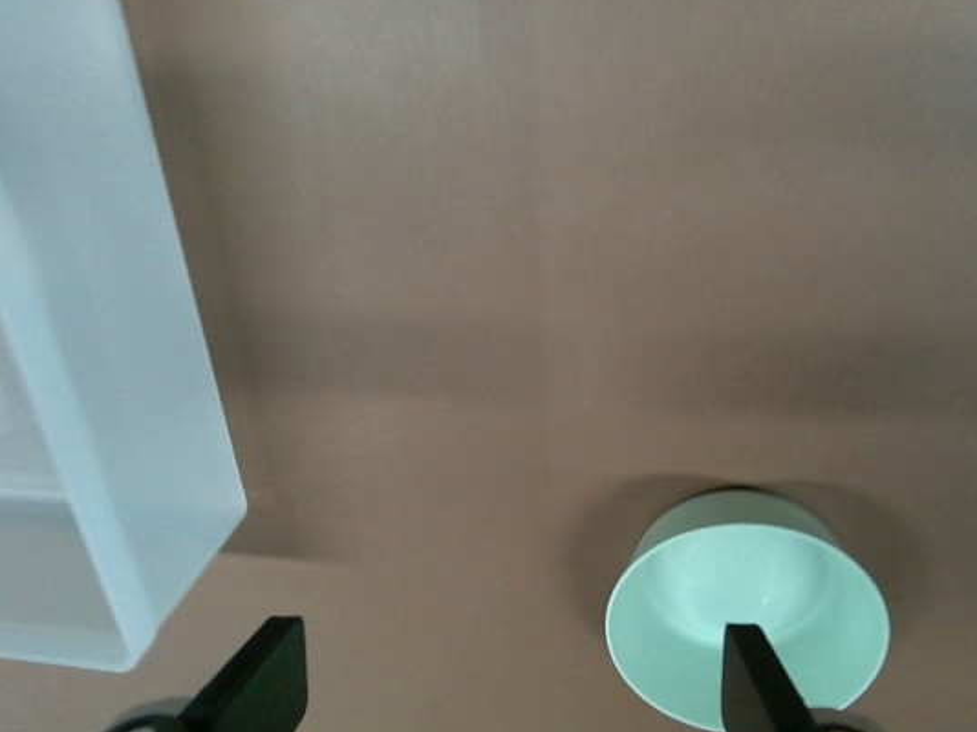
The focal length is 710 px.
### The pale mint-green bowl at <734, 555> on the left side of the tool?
No.

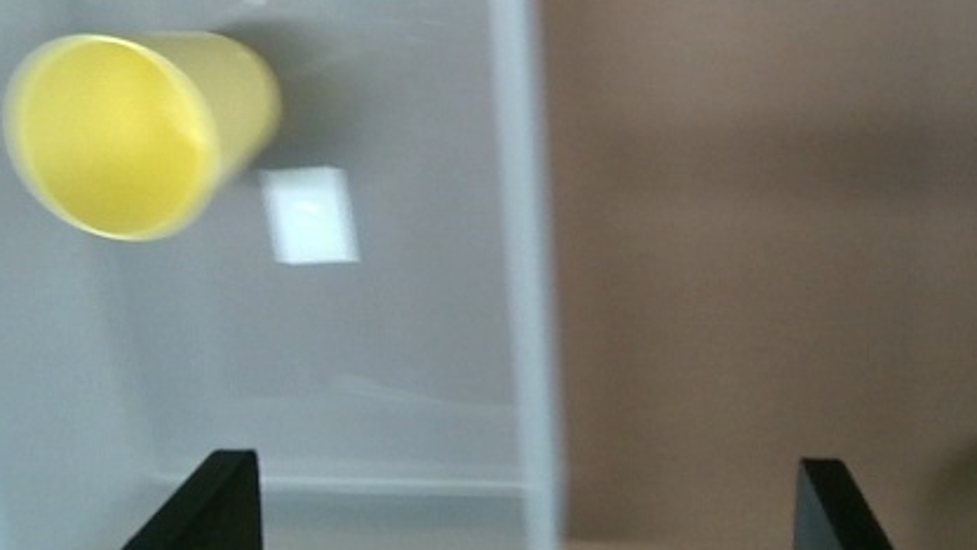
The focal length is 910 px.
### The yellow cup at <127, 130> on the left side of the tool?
Yes.

